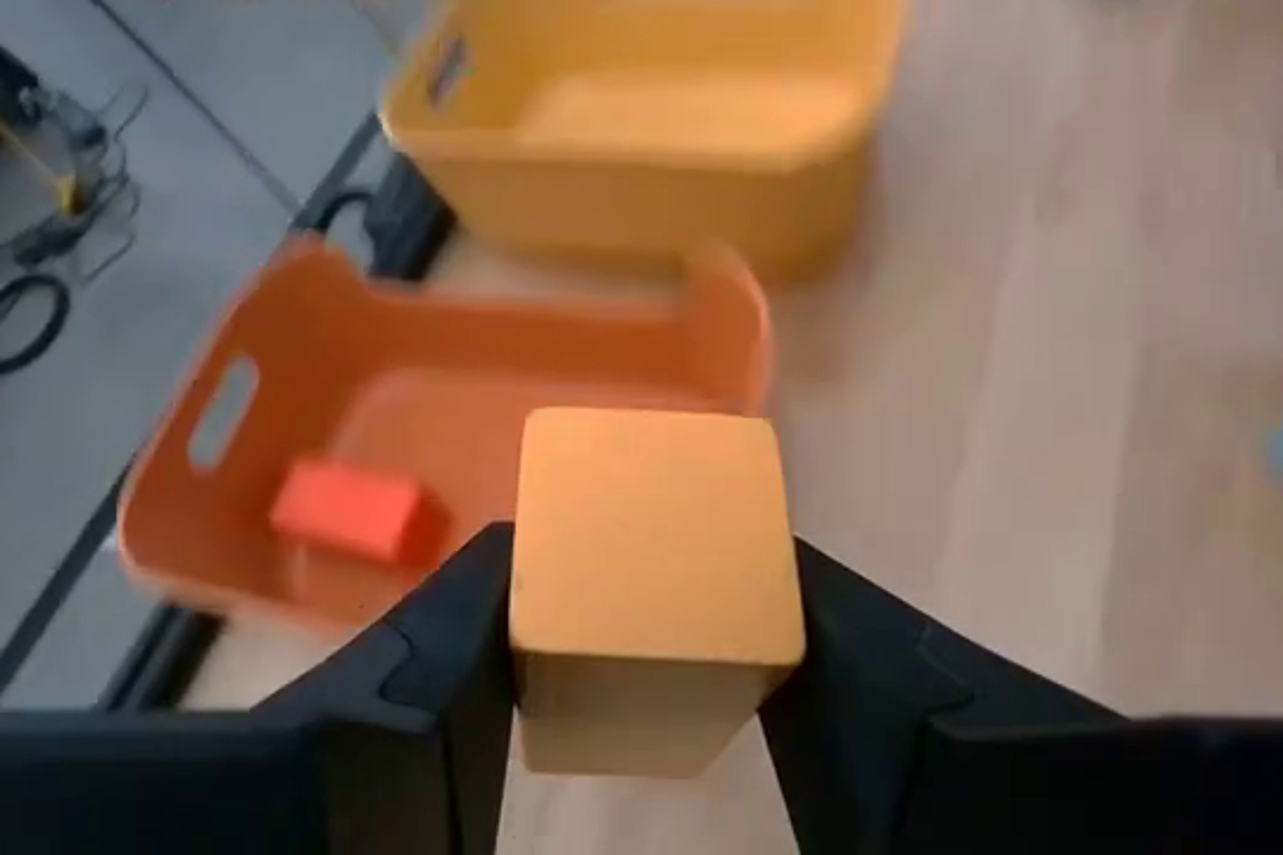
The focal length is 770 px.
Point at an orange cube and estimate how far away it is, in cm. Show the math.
Position in the image: (649, 583)
Edges: (512, 589), (802, 598)
Size in the image = √((802 − 512)² + (598 − 589)²) = 290 px
Physical size ≈ 3.0 cm
Distance = focal length × physical size ÷ size in the image = 770 × 3.0 ÷ 290 = 8.0 cm
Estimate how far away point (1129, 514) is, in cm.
24.4
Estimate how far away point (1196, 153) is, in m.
0.299
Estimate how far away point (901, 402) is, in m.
0.284
